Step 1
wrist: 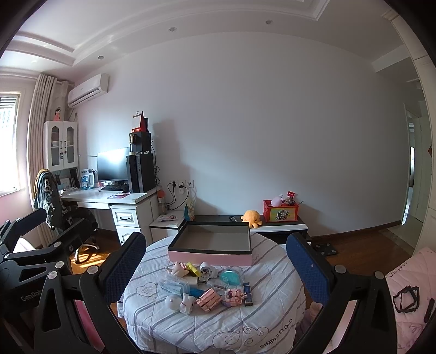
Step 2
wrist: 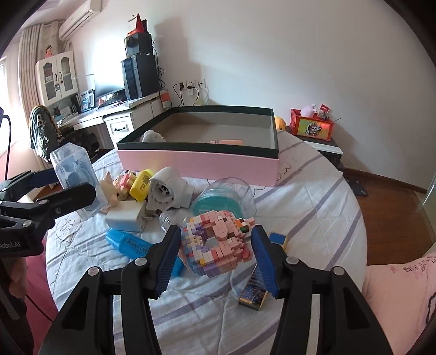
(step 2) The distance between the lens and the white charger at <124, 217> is 0.18 m.
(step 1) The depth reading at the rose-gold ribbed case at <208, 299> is 0.33 m.
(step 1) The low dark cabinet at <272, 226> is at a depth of 1.45 m.
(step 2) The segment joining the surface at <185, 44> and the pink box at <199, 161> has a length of 1.42 m.
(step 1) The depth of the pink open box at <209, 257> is 0.51 m.
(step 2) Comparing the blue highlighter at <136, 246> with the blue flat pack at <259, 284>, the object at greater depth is the blue highlighter.
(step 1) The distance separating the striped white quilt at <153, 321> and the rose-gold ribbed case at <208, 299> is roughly 0.15 m.
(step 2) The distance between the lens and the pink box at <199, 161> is 0.24 m.
